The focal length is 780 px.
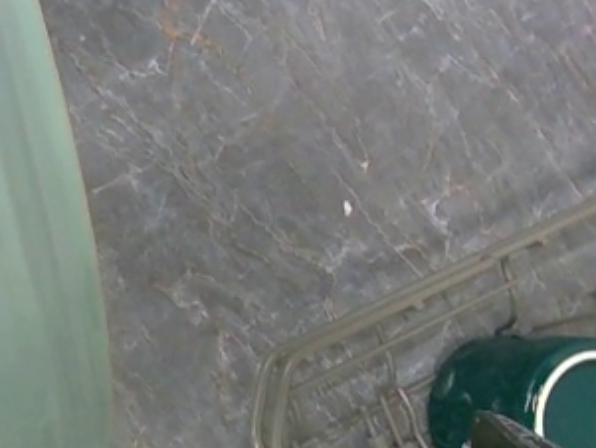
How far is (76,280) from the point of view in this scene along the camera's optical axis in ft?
0.321

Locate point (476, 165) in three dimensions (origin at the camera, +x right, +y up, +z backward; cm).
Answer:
(10.6, 3.4, -47.6)

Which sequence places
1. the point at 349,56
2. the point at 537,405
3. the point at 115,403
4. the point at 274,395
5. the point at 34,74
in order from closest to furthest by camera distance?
the point at 34,74 → the point at 537,405 → the point at 115,403 → the point at 274,395 → the point at 349,56

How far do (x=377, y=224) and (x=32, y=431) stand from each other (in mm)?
375

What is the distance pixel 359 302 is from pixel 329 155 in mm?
84

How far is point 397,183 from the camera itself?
457mm

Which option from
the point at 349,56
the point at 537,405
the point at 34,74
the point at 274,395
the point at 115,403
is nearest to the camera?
the point at 34,74

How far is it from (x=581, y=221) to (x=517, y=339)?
11.9 cm

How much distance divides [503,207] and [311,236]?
0.125 m

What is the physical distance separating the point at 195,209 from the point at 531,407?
198 millimetres

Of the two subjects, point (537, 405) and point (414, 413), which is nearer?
point (537, 405)

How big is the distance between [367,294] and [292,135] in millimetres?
98

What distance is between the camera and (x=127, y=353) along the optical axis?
0.395 metres

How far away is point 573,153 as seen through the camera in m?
0.499

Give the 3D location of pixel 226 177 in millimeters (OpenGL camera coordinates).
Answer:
(-39, 24, -425)

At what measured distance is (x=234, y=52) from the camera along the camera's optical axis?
0.437m

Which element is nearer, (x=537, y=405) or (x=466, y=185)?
(x=537, y=405)

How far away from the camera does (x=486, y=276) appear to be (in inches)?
18.48

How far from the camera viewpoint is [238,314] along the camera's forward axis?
41.7 centimetres

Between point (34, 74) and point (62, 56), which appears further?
point (62, 56)

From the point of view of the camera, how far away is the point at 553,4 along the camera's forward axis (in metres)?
0.508

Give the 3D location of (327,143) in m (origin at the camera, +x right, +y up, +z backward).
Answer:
(0.016, 0.044, -0.447)

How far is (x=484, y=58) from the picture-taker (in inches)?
19.18
